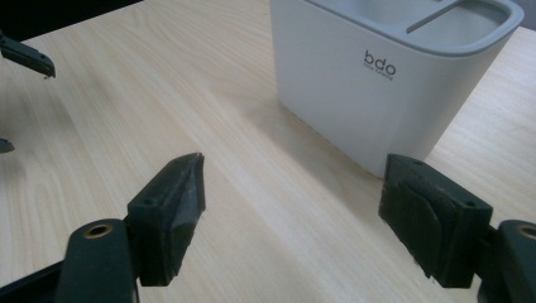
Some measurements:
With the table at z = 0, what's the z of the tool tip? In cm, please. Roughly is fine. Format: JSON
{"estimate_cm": 9}
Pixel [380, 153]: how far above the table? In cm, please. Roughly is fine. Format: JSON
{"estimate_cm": 3}
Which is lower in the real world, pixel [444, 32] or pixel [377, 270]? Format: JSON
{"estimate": "pixel [377, 270]"}
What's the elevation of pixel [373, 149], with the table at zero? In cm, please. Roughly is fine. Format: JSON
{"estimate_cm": 3}
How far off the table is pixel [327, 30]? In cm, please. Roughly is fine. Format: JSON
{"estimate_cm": 10}
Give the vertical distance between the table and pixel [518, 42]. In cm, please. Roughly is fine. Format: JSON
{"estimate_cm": 0}
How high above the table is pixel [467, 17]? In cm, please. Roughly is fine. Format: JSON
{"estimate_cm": 10}
